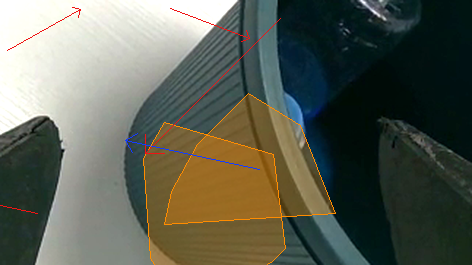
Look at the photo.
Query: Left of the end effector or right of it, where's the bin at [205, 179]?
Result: Left, no doubt.
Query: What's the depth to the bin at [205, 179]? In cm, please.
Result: Estimated at 28.3 cm.
